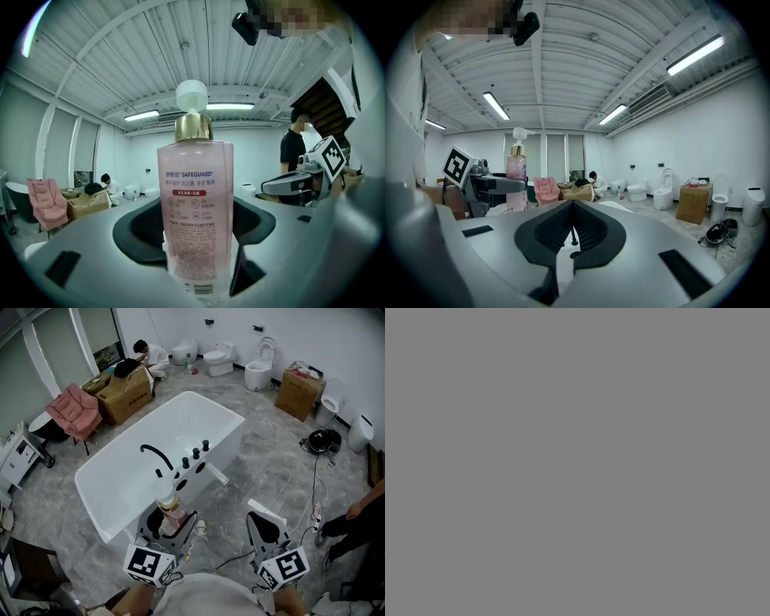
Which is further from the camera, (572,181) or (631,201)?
(572,181)

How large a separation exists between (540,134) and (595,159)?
2.57 metres

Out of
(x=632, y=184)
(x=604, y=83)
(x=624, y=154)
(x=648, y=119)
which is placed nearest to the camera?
(x=604, y=83)

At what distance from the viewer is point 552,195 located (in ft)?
7.11

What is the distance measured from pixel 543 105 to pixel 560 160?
222.3cm

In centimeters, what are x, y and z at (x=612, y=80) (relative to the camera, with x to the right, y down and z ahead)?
(72.2, -152.7, 152.5)

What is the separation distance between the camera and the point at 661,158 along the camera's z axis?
2109 millimetres

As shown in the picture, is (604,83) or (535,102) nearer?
(604,83)

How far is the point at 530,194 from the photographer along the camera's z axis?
249.1 centimetres

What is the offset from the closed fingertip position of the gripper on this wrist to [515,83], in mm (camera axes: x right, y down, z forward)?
(-1278, -1495, 1280)

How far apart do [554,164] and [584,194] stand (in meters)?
1.87

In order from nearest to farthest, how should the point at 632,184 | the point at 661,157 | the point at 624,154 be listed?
1. the point at 661,157
2. the point at 632,184
3. the point at 624,154

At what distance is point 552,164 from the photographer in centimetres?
355.7

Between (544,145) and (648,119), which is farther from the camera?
(544,145)

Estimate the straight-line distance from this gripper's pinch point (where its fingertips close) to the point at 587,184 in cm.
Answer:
242.8

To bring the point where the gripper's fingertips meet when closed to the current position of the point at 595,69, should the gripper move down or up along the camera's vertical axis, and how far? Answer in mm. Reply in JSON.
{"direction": "up", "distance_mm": 1587}

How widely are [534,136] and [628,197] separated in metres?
4.18

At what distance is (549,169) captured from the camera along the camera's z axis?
349.2 centimetres

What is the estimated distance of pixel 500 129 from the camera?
3056 millimetres

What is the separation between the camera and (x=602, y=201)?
2.60 metres

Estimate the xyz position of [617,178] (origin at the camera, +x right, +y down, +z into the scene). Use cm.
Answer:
(188.4, 115.1, 392.8)

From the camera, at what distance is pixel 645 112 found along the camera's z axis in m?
2.12

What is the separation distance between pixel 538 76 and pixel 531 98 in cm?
85.2

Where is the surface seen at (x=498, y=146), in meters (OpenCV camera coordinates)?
(-3.151, -0.282, 2.956)

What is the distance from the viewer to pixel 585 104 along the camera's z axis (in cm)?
241.6

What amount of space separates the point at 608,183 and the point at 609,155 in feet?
4.24

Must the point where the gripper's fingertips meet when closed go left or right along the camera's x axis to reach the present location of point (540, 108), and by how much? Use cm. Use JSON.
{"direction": "left", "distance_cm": 97.3}
